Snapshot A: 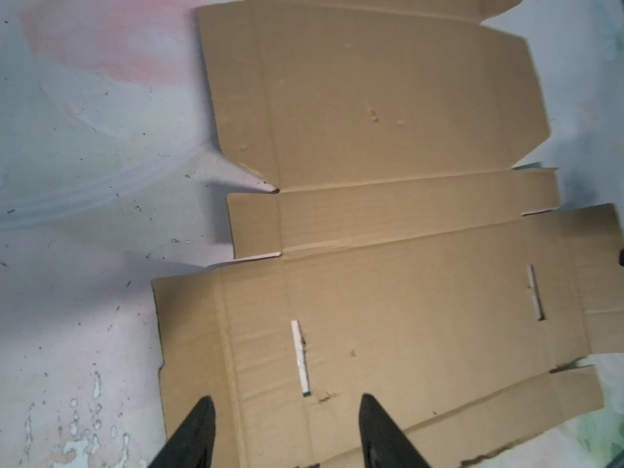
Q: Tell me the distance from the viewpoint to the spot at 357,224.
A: 248 mm
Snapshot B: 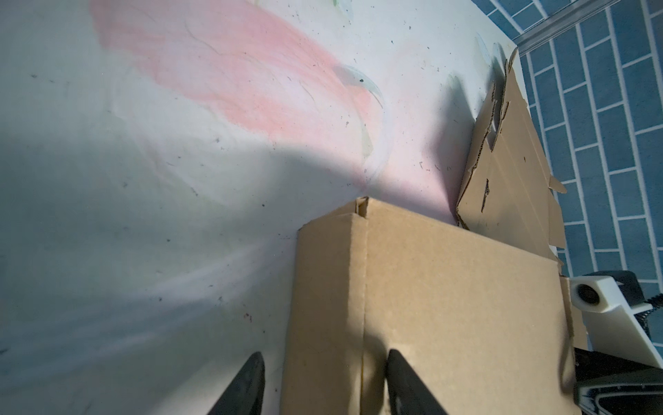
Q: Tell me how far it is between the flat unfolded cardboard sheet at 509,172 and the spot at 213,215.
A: 453 mm
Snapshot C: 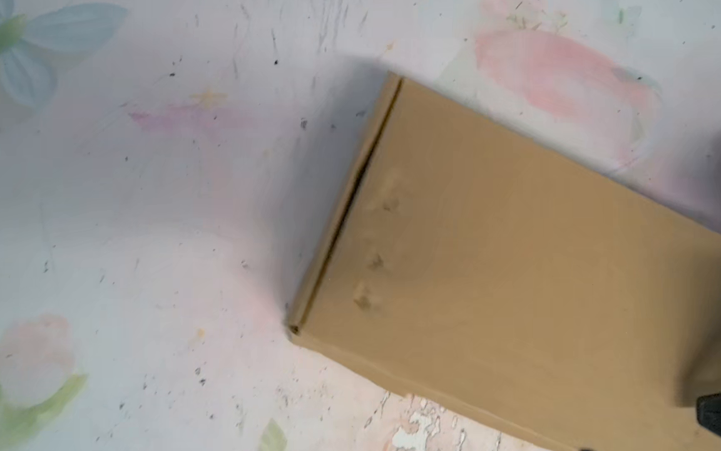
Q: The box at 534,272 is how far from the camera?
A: 258 mm
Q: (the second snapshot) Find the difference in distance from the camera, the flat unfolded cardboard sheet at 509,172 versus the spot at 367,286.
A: 279 mm
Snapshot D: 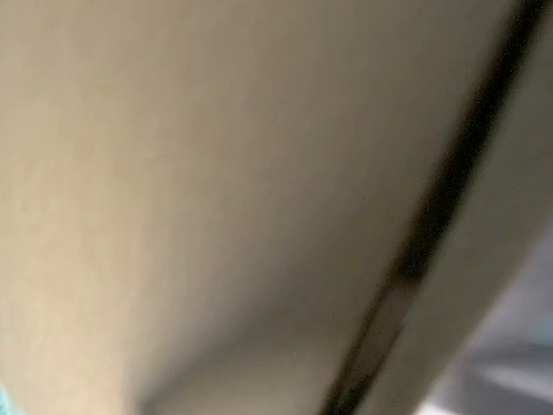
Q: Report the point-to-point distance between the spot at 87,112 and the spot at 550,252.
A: 94 mm
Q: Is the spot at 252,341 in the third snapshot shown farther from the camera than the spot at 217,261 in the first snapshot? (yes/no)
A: yes
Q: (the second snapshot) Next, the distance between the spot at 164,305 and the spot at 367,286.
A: 86 mm
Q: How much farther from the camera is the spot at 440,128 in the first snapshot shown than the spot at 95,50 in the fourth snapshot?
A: 226 mm
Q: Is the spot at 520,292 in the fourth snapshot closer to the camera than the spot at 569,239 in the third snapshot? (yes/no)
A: yes
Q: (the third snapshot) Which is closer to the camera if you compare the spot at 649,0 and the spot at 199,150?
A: the spot at 199,150
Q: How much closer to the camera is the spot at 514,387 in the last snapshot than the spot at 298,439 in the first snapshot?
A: 103 mm
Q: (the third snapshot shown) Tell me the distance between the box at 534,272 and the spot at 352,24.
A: 226 mm
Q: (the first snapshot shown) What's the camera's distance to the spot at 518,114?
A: 343 mm
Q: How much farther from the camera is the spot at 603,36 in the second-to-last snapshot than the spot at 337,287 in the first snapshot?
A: 130 mm
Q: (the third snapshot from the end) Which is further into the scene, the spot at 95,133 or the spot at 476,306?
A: the spot at 476,306
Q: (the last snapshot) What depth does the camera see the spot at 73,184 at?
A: 82 mm
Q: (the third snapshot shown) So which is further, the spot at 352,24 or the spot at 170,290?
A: the spot at 352,24
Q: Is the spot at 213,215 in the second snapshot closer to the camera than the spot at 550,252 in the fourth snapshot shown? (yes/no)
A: no
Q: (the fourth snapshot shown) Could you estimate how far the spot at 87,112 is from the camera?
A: 75 mm
